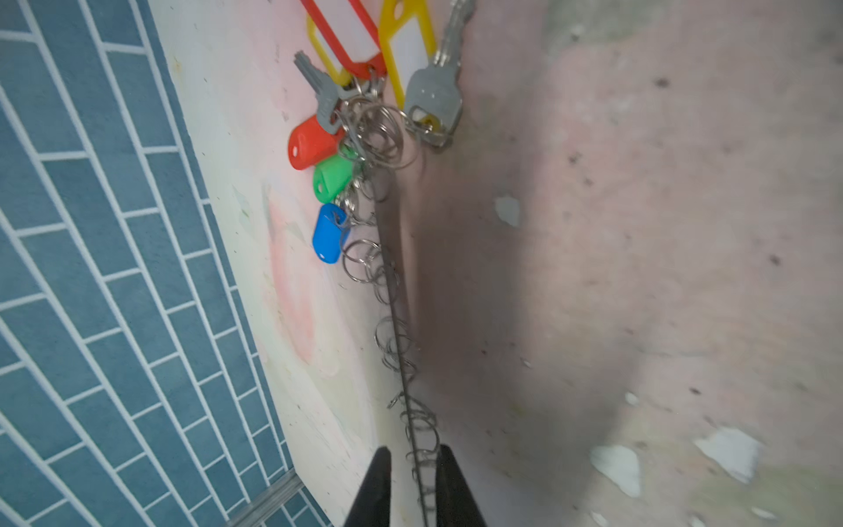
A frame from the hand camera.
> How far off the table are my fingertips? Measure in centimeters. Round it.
6
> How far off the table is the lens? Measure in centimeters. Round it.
10
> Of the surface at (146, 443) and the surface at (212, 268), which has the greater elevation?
surface at (146, 443)
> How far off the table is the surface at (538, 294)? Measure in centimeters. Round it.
0
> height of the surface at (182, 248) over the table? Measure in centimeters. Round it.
4
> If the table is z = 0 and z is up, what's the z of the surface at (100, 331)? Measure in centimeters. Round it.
15
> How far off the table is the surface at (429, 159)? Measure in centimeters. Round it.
0
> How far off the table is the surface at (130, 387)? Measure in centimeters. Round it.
15
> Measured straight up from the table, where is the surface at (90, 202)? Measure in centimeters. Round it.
10
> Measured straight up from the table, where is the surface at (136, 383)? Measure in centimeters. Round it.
14
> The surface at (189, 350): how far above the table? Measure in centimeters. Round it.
8
